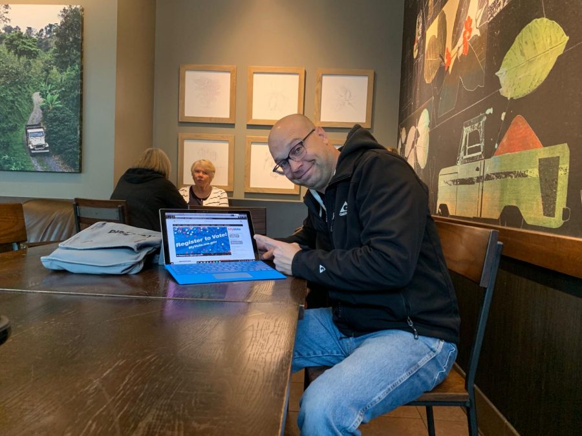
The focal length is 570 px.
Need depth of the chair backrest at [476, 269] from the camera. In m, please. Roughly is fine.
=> 1.33 meters.
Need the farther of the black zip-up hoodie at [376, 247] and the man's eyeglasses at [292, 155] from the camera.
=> The man's eyeglasses.
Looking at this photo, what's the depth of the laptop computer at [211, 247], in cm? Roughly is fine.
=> 152 centimeters.
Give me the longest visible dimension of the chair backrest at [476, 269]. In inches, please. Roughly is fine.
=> 16 inches.
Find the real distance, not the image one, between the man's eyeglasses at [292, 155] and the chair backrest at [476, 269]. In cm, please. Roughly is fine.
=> 57 centimeters.
